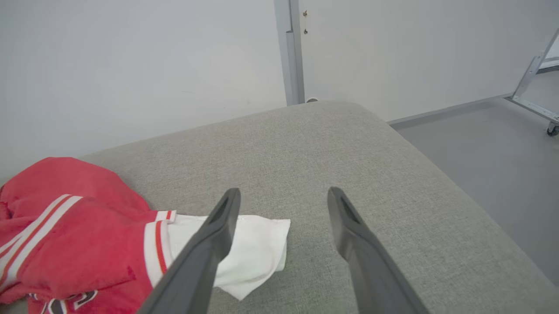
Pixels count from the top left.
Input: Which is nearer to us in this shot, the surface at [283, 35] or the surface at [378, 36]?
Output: The surface at [283, 35]
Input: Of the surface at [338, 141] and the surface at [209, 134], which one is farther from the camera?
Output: The surface at [209, 134]
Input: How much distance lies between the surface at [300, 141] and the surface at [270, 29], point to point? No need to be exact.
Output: About 0.31 metres
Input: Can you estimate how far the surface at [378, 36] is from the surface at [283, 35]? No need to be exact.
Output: About 0.28 metres
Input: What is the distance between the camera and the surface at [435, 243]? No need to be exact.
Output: About 0.19 metres
